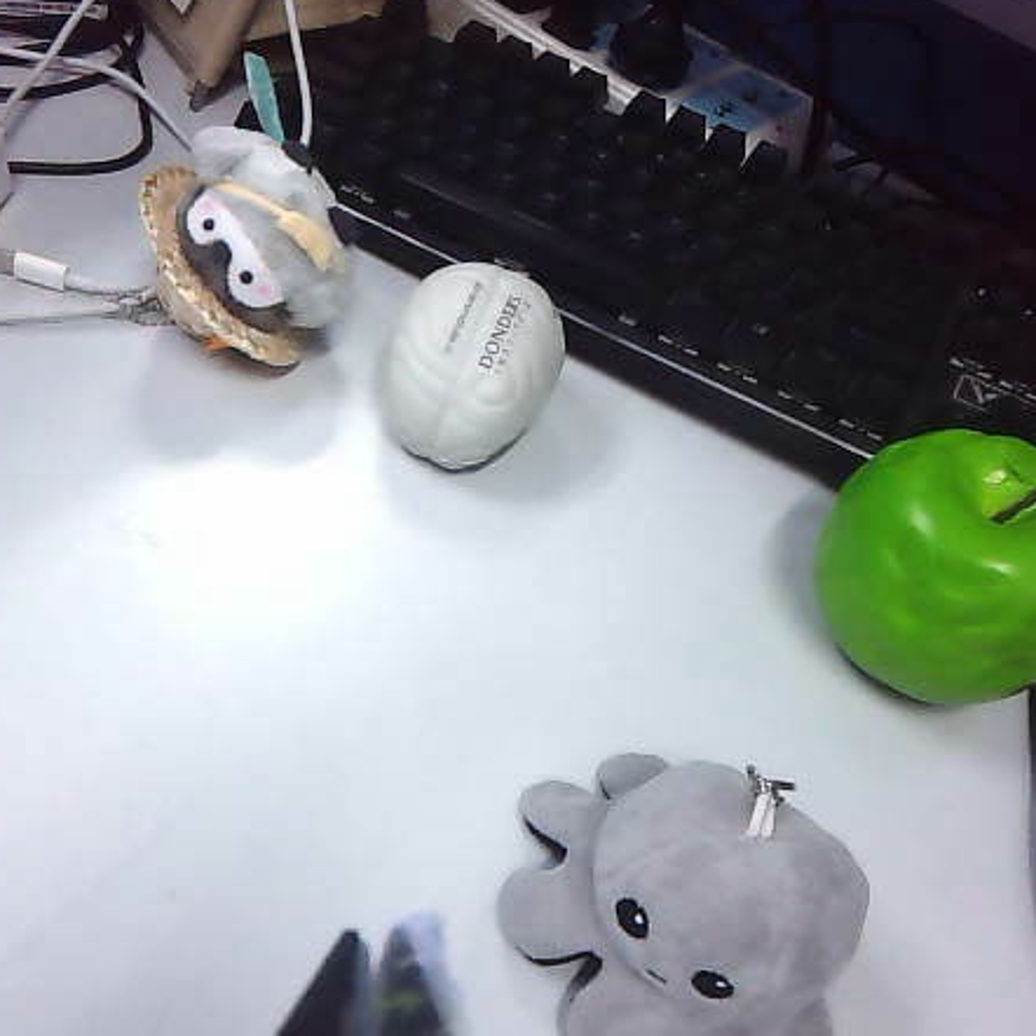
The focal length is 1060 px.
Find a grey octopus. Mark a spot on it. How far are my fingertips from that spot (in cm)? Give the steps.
Where the fingertips would meet: pixel (370, 941), depth ~ 9.6 cm
Grey octopus: pixel (687, 919), depth ~ 22.6 cm
Ahead = object depth - fingertip depth = 22.6 - 9.6 = 13.0 cm
Right of the fingertips ~ 5.5 cm
Down from the fingertips ~ 4.6 cm
Total distance = sqrt(ahead**2 + right**2 + down**2) = sqrt(13.0**2 + 5.5**2 + 4.6**2) = 14.8 cm
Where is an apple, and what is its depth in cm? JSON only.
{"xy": [966, 563], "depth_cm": 29.4}
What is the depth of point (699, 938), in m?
0.23
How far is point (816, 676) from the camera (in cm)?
33.8
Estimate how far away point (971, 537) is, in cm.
29.6
